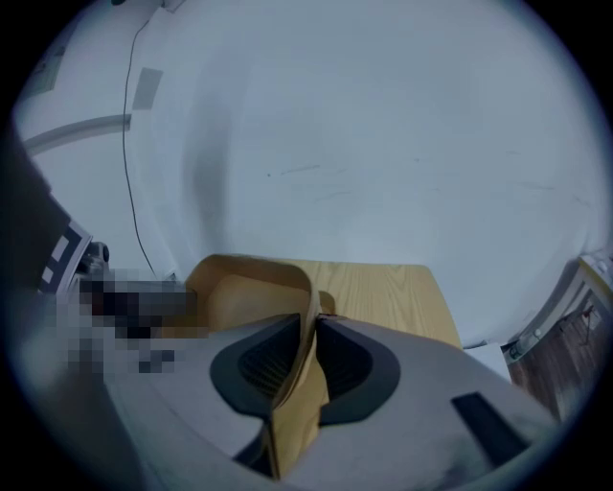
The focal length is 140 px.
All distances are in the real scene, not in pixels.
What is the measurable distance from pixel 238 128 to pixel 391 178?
380 mm

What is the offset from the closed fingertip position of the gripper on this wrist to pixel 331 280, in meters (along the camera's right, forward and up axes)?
(0.062, 0.216, -0.031)

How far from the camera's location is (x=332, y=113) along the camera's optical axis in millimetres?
226

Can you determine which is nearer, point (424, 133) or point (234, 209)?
point (424, 133)

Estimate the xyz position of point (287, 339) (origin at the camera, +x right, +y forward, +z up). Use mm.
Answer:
(-13, 86, -63)

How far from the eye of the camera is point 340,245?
353mm

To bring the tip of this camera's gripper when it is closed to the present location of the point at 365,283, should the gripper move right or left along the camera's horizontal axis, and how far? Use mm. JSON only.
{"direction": "right", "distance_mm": 133}

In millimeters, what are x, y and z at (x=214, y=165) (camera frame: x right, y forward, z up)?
(-279, 356, 234)

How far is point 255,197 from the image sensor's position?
36.6 centimetres

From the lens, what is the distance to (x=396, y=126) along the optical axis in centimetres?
20.3

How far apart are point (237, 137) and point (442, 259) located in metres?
0.601

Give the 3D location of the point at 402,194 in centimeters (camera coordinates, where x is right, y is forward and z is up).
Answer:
(19.5, 25.6, 10.2)

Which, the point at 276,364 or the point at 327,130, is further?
the point at 327,130

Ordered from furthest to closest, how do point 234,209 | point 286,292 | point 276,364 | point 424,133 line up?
1. point 234,209
2. point 424,133
3. point 286,292
4. point 276,364

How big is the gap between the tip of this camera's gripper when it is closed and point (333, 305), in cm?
13.1

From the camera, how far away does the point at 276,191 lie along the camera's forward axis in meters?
0.341

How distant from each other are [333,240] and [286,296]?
0.232m

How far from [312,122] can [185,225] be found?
0.652 meters

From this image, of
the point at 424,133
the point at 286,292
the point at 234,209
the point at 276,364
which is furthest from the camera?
the point at 234,209

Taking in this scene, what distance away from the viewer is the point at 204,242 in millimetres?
533

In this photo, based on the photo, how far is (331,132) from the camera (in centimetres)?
24.6

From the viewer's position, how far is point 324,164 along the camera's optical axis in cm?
28.1

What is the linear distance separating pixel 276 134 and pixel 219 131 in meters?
0.184

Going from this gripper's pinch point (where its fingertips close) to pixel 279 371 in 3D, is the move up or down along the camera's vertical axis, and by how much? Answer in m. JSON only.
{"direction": "down", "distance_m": 0.031}

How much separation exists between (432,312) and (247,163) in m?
0.520

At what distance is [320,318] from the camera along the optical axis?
0.325 feet

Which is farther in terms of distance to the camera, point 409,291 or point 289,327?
point 409,291
